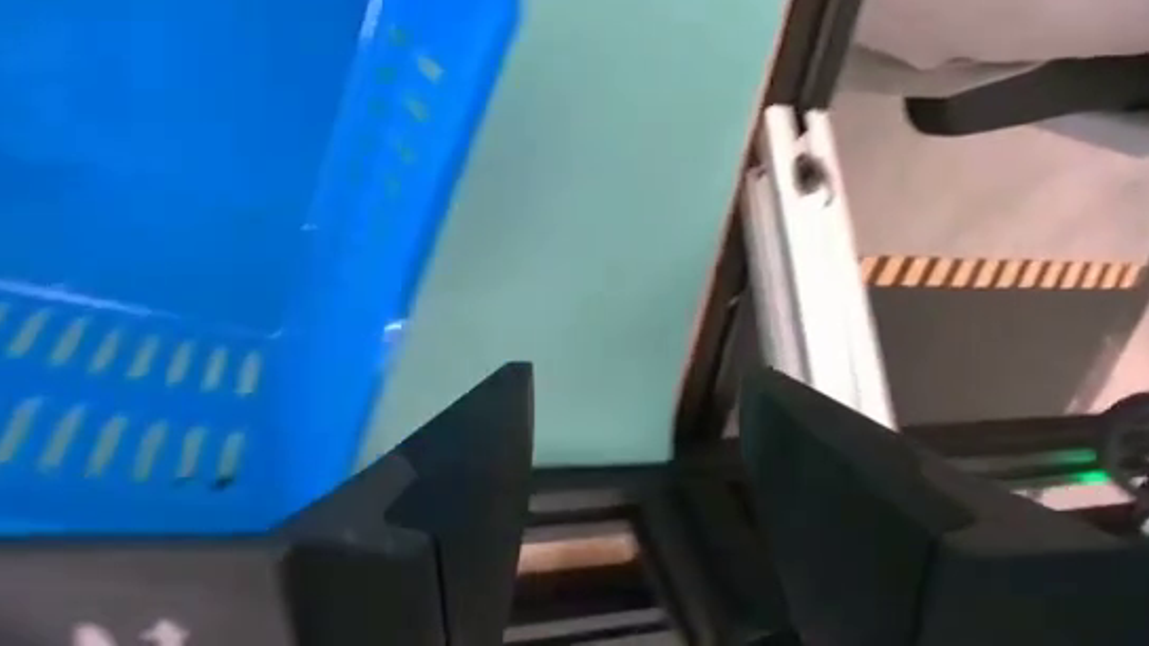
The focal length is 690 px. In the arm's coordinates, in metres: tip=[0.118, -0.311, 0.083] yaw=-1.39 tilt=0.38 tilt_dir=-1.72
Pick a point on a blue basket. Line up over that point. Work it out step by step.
Blue basket: at (197, 58)
Spot straight below the gripper: (504, 211)
Offset right in the image: about -0.062 m
Offset up in the image: about 0.043 m
Image right, in the arm's axes = (cos(yaw), sin(yaw)) = (cos(-1.39), sin(-1.39)) = (0.180, -0.984)
Image up, in the arm's axes = (-sin(yaw), cos(yaw)) = (0.984, 0.180)
Move = offset right * image right + offset up * image up = -0.062 * (0.180, -0.984) + 0.043 * (0.984, 0.180) = (0.031, 0.069) m
Goal = tip + move = (0.118, -0.311) + (0.031, 0.069) = (0.149, -0.242) m
Length of the move = sqrt(0.031^2 + 0.069^2) = 0.076 m
Lined up to begin with (within 0.02 m)? 0.076 >= 0.02, so no
